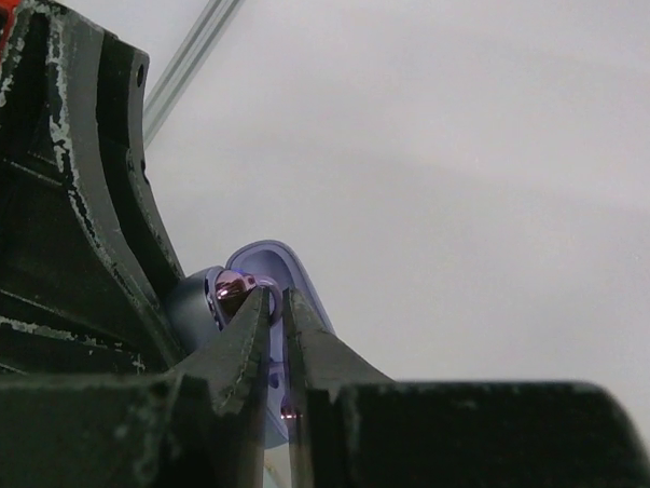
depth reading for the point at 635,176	48.9 cm
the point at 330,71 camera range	62.6 cm
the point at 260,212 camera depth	67.7 cm
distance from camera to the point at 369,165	60.7 cm
